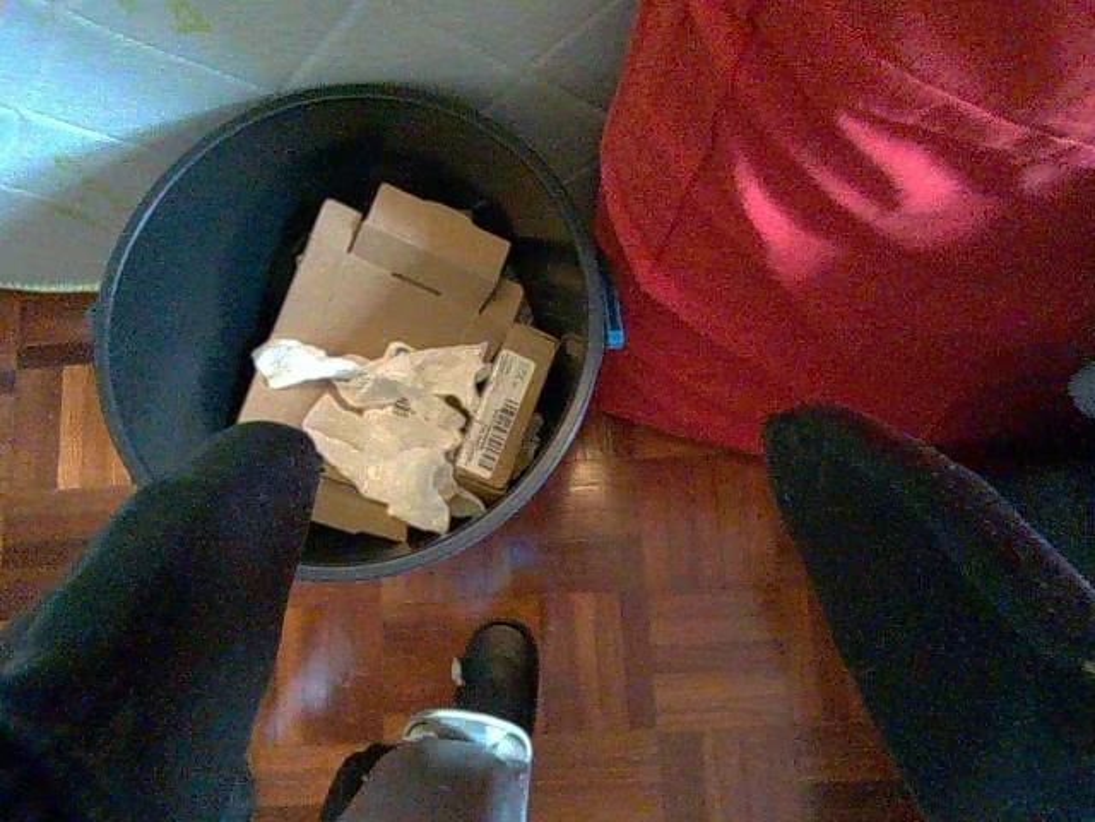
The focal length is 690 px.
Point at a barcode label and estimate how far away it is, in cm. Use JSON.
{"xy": [502, 411], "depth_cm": 54.0}
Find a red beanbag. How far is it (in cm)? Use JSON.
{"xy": [854, 190], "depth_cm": 27.3}
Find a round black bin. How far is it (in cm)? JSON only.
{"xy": [190, 221], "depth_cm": 45.5}
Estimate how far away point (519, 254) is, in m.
0.54
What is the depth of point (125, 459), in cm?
37.8
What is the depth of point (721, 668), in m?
0.69
